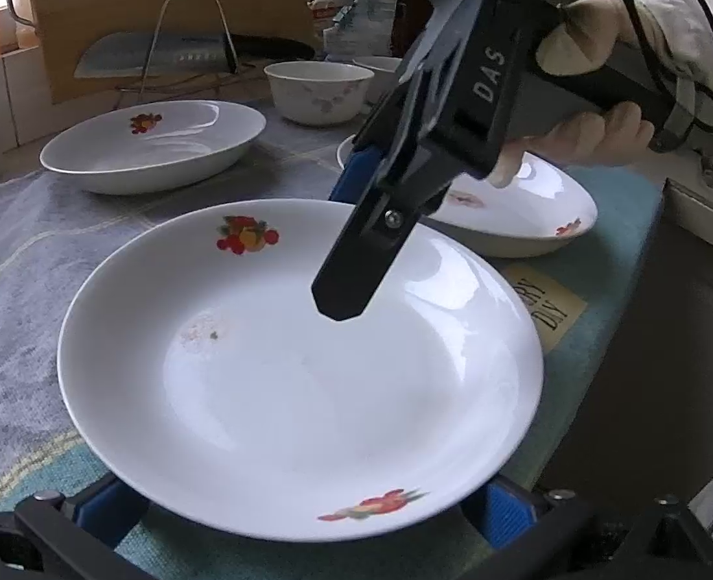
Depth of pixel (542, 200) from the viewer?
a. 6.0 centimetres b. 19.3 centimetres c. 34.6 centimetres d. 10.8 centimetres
c.
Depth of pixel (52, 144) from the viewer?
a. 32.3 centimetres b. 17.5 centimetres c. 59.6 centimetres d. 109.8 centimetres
a.
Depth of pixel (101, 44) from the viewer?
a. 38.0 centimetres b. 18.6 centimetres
a.
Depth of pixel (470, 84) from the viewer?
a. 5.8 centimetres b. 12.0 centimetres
b.
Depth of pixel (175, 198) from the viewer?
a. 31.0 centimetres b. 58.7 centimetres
a.
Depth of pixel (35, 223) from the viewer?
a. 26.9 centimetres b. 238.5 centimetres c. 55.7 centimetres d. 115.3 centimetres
a.
